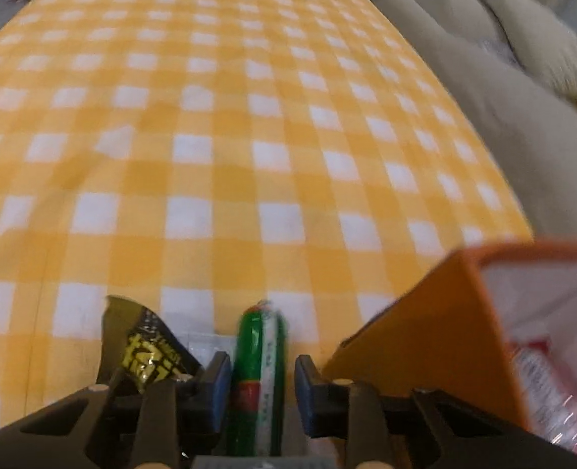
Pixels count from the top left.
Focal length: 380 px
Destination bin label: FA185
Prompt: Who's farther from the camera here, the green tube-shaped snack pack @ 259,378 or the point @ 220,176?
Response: The point @ 220,176.

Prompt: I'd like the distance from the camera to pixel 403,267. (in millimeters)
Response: Its depth is about 238 mm.

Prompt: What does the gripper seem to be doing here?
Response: Picking up a packaged item

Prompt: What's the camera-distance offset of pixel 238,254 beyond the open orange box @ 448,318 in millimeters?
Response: My estimate is 98 mm.

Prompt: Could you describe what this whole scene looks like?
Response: A dark gripper reaches over a surface covered with a yellow and white checked cloth, with a shiny green tube-shaped item between its fingers. A dark, crinkled wrapper with yellow markings lies to the left, and an open orange-brown box with something shiny inside stands on the right. Beyond the cloth, a pale grey, soft-looking surface is visible.

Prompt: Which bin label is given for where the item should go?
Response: The item should go to the bin labelled FA185.

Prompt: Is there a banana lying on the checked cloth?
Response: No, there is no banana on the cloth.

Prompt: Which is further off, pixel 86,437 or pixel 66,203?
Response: I'd go with pixel 66,203.

